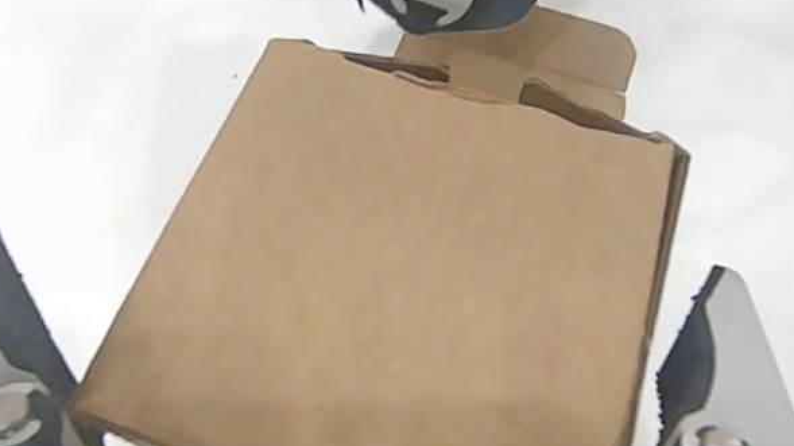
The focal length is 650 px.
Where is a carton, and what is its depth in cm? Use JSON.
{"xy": [423, 325], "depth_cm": 9.6}
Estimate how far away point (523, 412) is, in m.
0.090
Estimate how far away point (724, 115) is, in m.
0.217
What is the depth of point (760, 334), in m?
0.103
